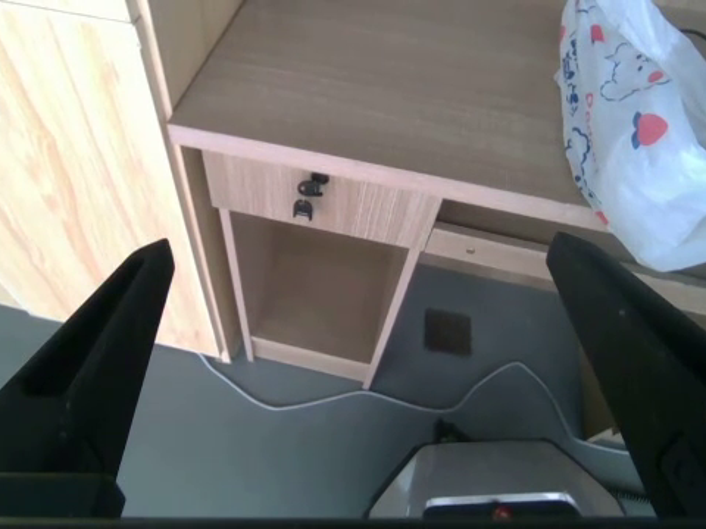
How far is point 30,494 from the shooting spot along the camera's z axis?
61 millimetres

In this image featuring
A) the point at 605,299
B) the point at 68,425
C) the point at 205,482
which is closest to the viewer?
the point at 68,425

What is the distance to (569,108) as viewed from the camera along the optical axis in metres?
0.520

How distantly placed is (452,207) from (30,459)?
539 millimetres

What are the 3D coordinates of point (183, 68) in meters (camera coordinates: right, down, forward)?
(-0.182, -0.211, 0.503)

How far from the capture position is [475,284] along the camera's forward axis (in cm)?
123.1

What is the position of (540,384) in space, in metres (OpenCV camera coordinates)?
(0.411, 0.266, 1.092)

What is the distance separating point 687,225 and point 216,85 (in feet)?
1.559

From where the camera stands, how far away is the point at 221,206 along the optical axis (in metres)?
0.599

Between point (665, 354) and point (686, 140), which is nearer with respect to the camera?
point (665, 354)

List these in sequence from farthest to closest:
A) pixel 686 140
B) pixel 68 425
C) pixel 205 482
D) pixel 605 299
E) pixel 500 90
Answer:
pixel 205 482 > pixel 500 90 > pixel 686 140 > pixel 605 299 > pixel 68 425

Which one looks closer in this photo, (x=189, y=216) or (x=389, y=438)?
(x=189, y=216)

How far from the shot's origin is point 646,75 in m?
0.425

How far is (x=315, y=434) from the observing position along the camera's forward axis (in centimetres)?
97.3

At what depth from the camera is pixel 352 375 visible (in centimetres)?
100.6

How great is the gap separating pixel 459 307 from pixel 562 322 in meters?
0.251

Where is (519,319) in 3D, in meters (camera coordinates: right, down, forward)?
(0.396, 0.133, 1.183)

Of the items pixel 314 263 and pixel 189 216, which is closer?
pixel 189 216

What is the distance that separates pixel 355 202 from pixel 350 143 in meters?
0.072

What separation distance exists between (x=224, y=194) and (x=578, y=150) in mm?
390

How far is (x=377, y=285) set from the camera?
1.038m

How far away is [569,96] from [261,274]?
566mm

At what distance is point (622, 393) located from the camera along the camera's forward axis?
104 millimetres
